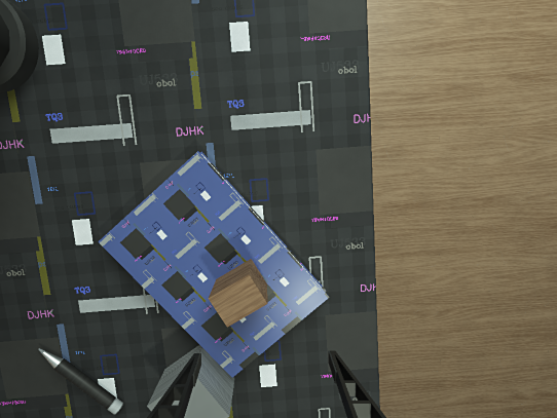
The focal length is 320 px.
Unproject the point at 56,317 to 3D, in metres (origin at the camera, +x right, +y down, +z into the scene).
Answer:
(-0.243, 0.118, 0.343)

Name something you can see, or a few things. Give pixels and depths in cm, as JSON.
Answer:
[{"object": "block", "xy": [238, 293], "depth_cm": 28.0}, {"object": "book", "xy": [206, 248], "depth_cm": 32.2}, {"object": "marker", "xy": [83, 382], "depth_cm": 34.3}]

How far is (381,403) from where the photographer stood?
1.060m

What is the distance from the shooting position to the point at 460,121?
3.092 feet

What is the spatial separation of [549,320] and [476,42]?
89.7 centimetres

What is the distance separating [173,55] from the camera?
1.022 ft

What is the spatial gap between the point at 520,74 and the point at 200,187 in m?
1.056

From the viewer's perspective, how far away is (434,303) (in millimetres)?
1019

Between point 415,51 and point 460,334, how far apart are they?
2.887 ft

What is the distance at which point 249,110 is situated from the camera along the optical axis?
12.68 inches

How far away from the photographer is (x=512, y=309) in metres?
1.033

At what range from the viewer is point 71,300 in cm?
34.1

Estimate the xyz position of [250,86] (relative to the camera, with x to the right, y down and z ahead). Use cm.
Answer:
(-2.9, -12.3, 31.9)

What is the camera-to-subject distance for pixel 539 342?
3.456 feet

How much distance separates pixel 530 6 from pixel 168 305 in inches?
47.53
